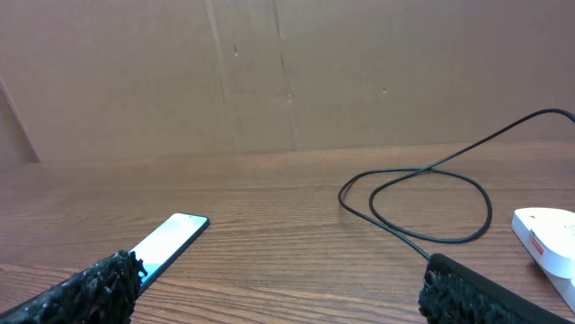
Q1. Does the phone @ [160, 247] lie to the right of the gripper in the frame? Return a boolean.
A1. False

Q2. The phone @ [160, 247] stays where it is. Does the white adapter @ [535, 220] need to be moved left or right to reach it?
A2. left

